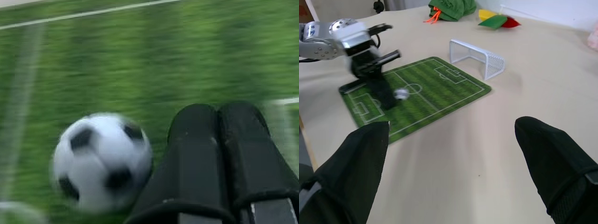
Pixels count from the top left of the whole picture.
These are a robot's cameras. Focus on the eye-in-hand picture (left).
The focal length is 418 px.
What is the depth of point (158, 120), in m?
0.115
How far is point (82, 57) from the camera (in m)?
0.136
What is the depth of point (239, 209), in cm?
6.7
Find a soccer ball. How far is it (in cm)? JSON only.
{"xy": [100, 161], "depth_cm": 9.0}
